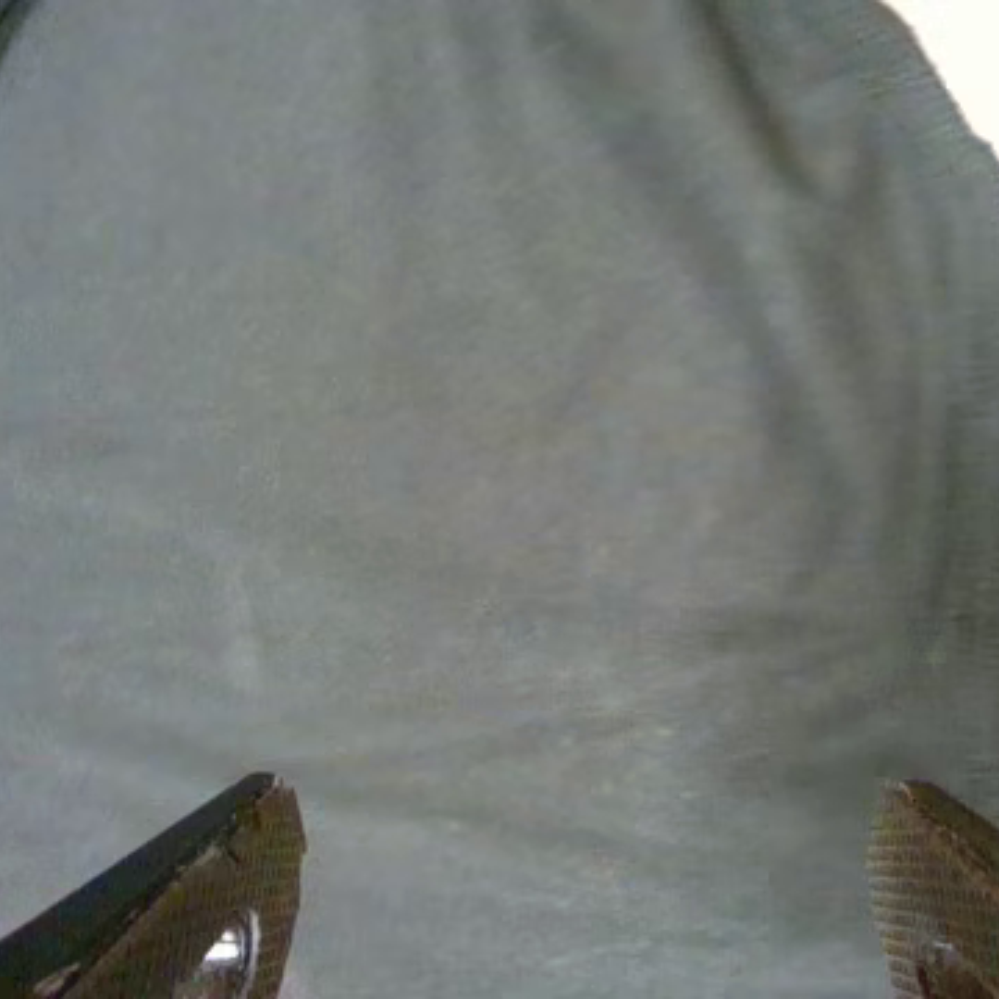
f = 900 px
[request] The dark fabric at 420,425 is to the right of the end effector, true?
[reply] no
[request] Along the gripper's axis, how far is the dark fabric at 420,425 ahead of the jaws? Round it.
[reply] 6in
